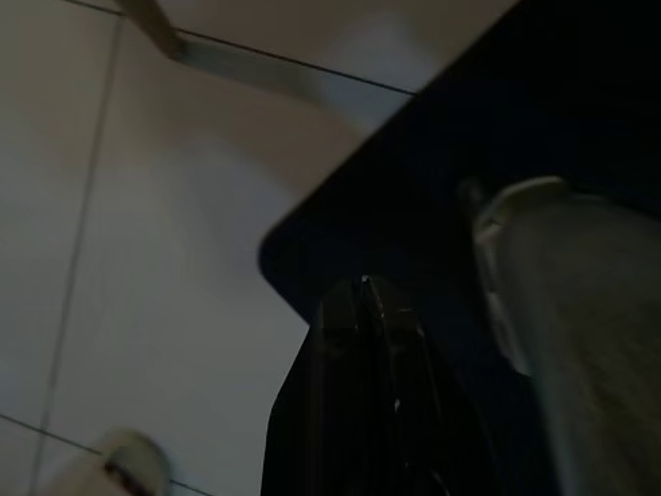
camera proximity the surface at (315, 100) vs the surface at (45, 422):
the surface at (315, 100)
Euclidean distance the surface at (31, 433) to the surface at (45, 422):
24 millimeters
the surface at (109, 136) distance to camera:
593 millimeters
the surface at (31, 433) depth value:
665 millimeters
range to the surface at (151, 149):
591 millimeters
